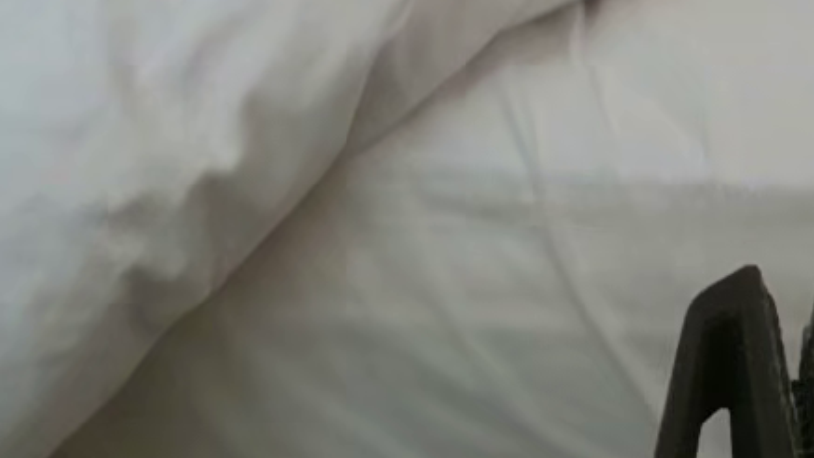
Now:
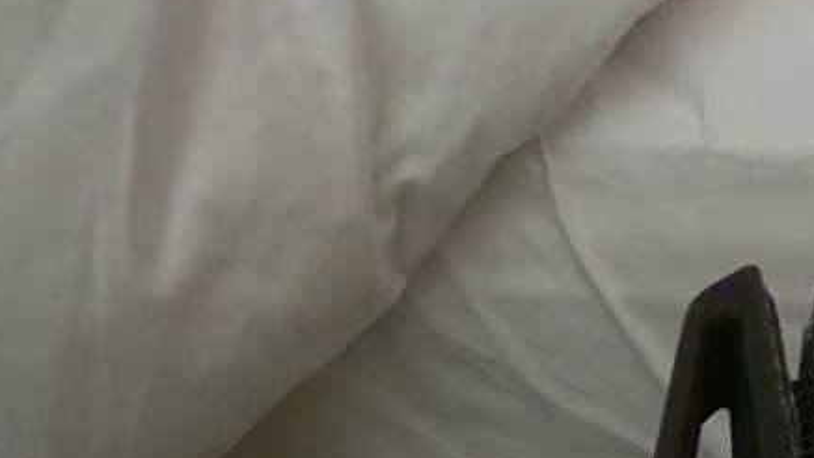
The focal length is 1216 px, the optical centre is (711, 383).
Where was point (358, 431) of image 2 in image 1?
out of view
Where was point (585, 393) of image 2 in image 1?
[584, 433]
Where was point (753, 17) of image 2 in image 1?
[756, 42]
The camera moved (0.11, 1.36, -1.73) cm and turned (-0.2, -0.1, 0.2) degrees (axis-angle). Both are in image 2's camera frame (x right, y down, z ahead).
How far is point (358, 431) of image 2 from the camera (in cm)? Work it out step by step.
Same point in image 1: out of view, so can't triangulate
Depth by eye ≈ 51.7 cm
